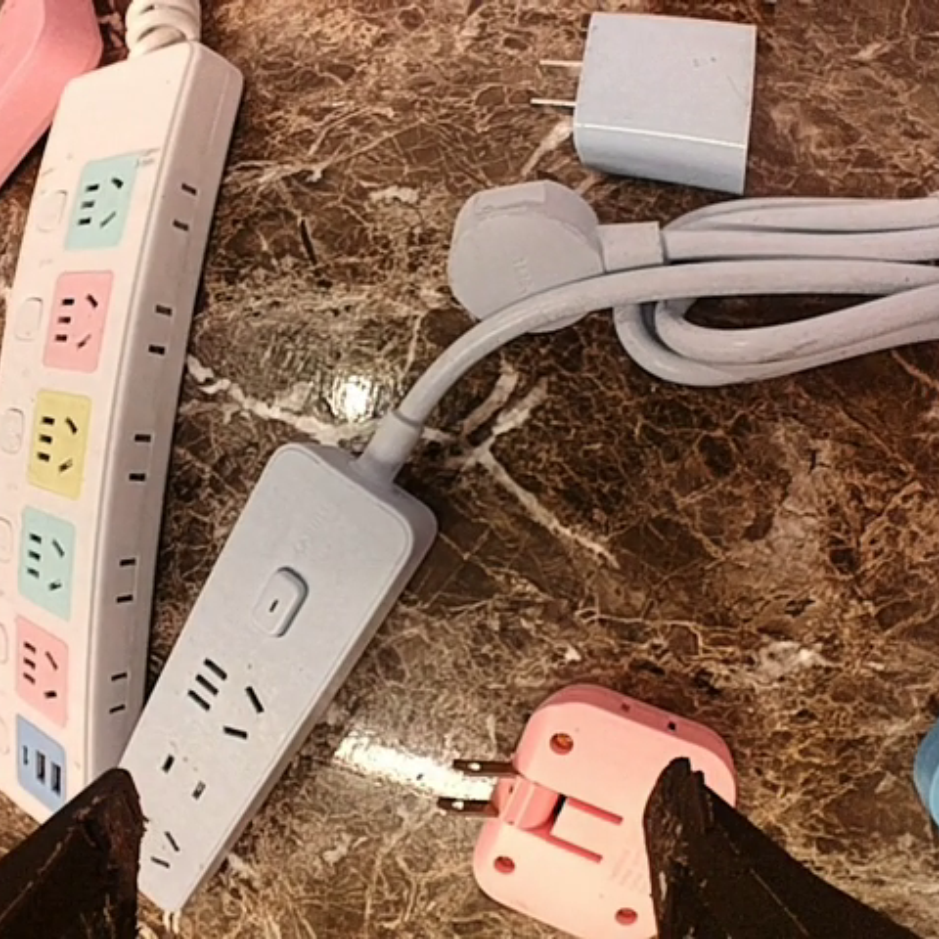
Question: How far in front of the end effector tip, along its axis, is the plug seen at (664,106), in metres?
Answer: 0.090 metres from the fingertips.

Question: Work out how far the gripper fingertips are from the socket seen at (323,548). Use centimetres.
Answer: I estimate 7.9 centimetres.

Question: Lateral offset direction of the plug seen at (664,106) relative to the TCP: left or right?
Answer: Easy: right.

